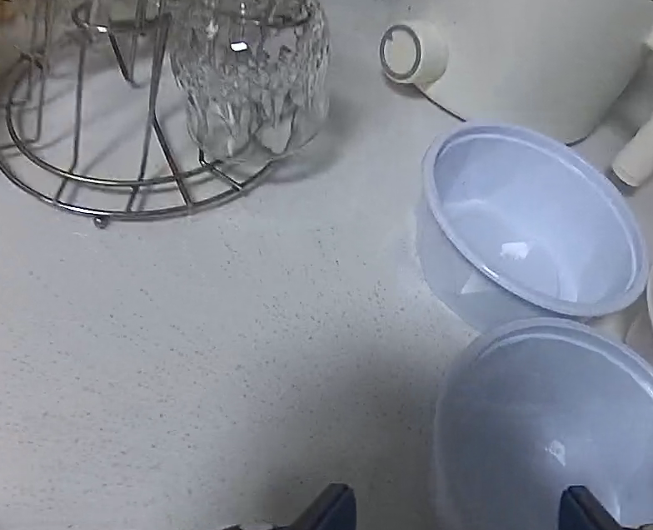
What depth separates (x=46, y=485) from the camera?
0.193 meters

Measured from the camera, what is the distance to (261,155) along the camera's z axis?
31.0cm

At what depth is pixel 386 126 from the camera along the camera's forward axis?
358 millimetres

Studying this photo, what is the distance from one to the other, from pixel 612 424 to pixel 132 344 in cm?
19.3

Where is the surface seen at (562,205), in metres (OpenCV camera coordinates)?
(0.125, -0.034, 0.317)

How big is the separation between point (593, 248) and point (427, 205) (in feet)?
0.341

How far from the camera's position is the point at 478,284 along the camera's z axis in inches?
10.15

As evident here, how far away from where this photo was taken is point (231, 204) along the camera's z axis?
11.49 inches

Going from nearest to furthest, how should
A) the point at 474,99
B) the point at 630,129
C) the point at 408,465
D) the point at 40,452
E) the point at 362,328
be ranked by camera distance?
the point at 40,452 < the point at 408,465 < the point at 362,328 < the point at 474,99 < the point at 630,129

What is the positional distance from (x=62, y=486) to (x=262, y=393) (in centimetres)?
8.5

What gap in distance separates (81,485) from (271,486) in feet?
0.228

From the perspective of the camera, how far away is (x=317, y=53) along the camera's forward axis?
0.248 metres

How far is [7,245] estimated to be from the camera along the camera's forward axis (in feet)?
0.818

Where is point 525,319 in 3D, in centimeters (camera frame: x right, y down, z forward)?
(8.3, 2.2, 25.2)

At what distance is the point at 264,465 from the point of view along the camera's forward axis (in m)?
0.218

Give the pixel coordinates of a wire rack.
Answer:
(159, 104)

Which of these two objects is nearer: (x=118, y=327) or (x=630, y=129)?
(x=118, y=327)

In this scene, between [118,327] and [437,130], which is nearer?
[118,327]
